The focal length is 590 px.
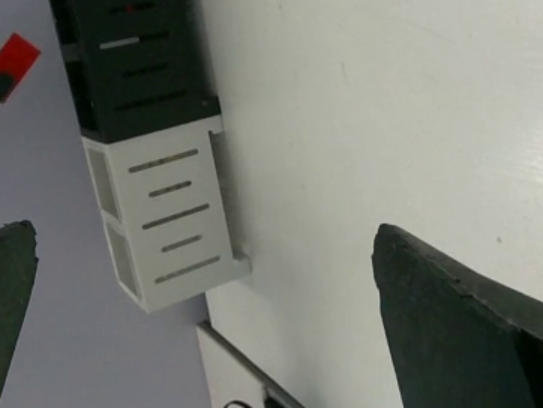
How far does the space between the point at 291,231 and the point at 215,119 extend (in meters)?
0.150

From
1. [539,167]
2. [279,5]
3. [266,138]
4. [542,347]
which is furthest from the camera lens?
[266,138]

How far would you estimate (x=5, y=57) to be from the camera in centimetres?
53.4

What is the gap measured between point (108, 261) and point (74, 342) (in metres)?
0.122

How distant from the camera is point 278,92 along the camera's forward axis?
0.521m

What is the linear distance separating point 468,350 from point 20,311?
9.9cm

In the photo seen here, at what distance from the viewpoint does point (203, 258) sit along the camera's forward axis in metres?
0.652

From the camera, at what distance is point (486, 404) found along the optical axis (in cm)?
9.0

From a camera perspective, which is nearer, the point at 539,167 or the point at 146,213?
the point at 539,167

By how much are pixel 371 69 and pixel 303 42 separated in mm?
79

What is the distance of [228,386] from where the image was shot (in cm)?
85.7

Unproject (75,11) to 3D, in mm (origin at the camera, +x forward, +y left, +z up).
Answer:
(529, 184, 181)

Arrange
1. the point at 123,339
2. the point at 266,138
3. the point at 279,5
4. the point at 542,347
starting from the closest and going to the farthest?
the point at 542,347
the point at 279,5
the point at 266,138
the point at 123,339

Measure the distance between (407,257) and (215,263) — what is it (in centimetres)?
54.7

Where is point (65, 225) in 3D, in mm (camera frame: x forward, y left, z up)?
(769, 275, -29)

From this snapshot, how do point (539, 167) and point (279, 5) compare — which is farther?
point (279, 5)

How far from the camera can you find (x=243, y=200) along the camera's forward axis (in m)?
0.649

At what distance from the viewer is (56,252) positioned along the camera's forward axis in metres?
0.770

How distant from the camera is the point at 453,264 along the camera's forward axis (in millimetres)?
117

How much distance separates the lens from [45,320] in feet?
2.567

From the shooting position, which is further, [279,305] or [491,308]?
[279,305]

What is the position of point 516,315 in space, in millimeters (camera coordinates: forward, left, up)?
(92, -36, -16)

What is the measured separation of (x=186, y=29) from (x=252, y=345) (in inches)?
15.76
